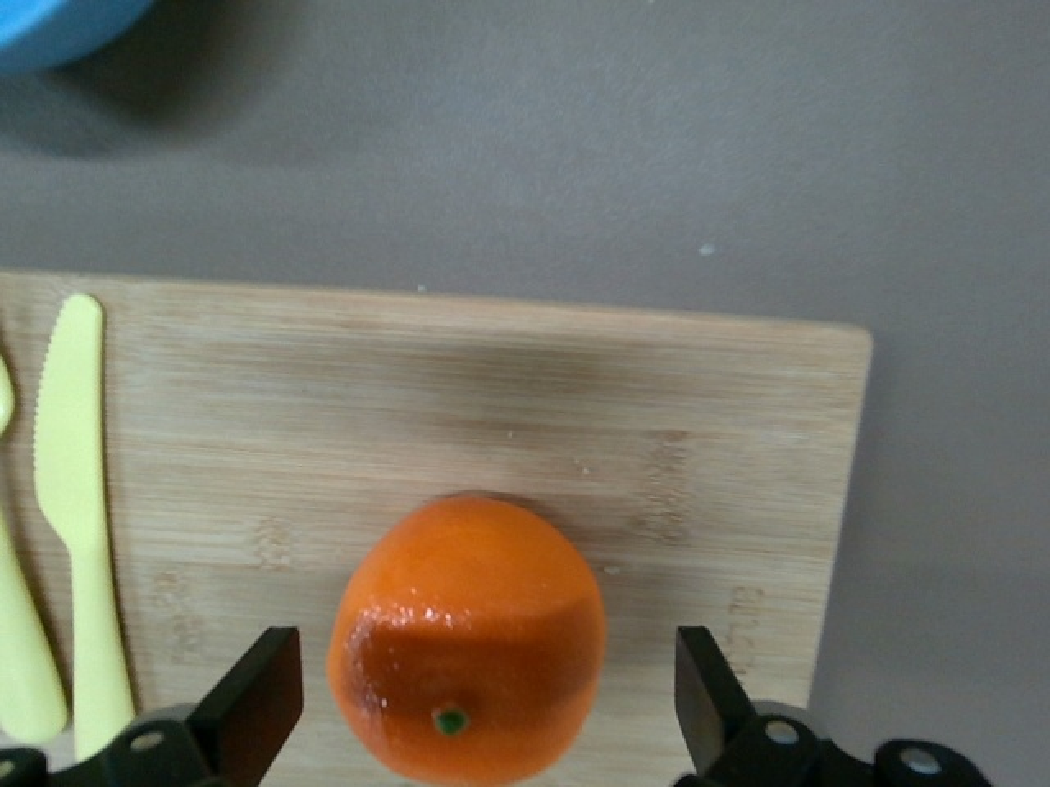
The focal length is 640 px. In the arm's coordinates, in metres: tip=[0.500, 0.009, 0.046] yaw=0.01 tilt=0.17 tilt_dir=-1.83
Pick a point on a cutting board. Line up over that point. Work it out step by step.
Cutting board: pixel (283, 422)
Going straight down, the gripper lands at: (490, 640)
Gap right in the picture ≈ -0.066 m
Gap up in the picture ≈ 0.048 m
Picture right, in the arm's axes = (cos(yaw), sin(yaw)) = (cos(0.01), sin(0.01)) = (1.000, 0.010)
Picture up, in the arm's axes = (-sin(yaw), cos(yaw)) = (-0.010, 1.000)
Move = gap right × picture right + gap up × picture up = -0.066 × (1.000, 0.010) + 0.048 × (-0.010, 1.000) = (-0.066, 0.047) m
Target = tip + move = (0.500, 0.009) + (-0.066, 0.047) = (0.434, 0.056) m
Length of the move = √((-0.066)² + 0.047²) = 0.081 m
Lined up already (within 0.02 m)? 0.081 ≥ 0.02, so no
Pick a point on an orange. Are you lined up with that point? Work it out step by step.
Orange: pixel (468, 648)
Going straight down, the gripper lands at: (490, 640)
Gap right in the picture ≈ -0.003 m
Gap up in the picture ≈ 0.007 m
Picture right, in the arm's axes = (cos(yaw), sin(yaw)) = (cos(0.01), sin(0.01)) = (1.000, 0.010)
Picture up, in the arm's axes = (-sin(yaw), cos(yaw)) = (-0.010, 1.000)
Move = gap right × picture right + gap up × picture up = -0.003 × (1.000, 0.010) + 0.007 × (-0.010, 1.000) = (-0.003, 0.007) m
Target = tip + move = (0.500, 0.009) + (-0.003, 0.007) = (0.497, 0.016) m
Length of the move = √((-0.003)² + 0.007²) = 0.008 m
Lined up (within 0.02 m)? 0.008 < 0.02, so yes
